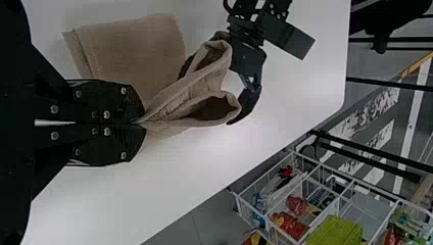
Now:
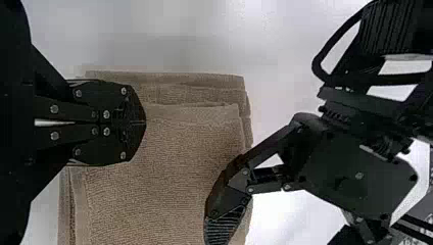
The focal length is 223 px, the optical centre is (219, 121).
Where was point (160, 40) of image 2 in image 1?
out of view
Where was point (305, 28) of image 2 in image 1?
out of view
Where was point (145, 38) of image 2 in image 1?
out of view
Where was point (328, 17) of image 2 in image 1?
out of view
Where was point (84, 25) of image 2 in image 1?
out of view
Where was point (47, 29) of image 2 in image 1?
out of view
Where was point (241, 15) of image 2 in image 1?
out of view
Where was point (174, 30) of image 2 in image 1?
out of view
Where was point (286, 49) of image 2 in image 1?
out of view
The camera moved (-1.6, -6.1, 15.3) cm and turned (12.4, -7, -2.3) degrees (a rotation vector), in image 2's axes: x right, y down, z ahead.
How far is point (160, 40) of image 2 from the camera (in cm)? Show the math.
In image 1: out of view, so can't triangulate
Estimated depth ≈ 23.8 cm
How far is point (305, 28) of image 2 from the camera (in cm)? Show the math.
In image 1: out of view, so can't triangulate
Estimated depth ≈ 33.6 cm
